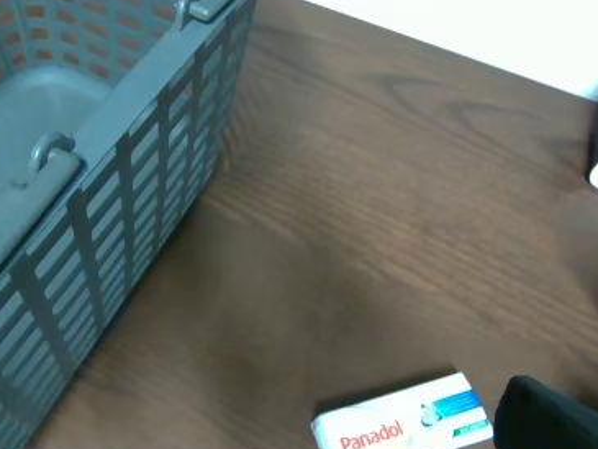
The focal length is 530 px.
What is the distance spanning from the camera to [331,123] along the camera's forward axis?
0.583 metres

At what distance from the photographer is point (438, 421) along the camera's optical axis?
0.405 metres

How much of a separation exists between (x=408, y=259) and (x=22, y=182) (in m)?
0.399

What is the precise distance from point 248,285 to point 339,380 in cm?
10.9

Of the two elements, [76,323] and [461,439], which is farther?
[461,439]

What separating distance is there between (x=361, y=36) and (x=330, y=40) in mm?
42

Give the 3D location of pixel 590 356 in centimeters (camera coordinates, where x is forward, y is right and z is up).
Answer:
(48.9, 25.0, -11.4)

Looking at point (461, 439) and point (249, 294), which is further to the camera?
point (249, 294)

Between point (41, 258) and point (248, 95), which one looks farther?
point (248, 95)

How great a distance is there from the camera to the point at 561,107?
65.8 cm

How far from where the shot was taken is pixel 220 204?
1.653ft

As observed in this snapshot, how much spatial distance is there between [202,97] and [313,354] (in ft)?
0.770

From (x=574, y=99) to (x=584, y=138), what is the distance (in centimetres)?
6.3

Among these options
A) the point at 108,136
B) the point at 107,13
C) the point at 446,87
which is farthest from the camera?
the point at 446,87

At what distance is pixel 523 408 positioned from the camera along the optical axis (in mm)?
92

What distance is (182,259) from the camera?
46.6 cm

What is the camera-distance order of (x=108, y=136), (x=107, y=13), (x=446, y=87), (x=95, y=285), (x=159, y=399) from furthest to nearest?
(x=446, y=87), (x=107, y=13), (x=159, y=399), (x=95, y=285), (x=108, y=136)

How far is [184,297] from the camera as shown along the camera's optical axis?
1.469ft

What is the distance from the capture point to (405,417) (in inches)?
15.83

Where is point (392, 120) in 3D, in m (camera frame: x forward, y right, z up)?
(0.601, 0.101, 0.115)

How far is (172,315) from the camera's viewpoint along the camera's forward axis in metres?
0.438

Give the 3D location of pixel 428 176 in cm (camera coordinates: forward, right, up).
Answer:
(56.8, 13.2, 5.0)

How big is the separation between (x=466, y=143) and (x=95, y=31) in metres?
0.400
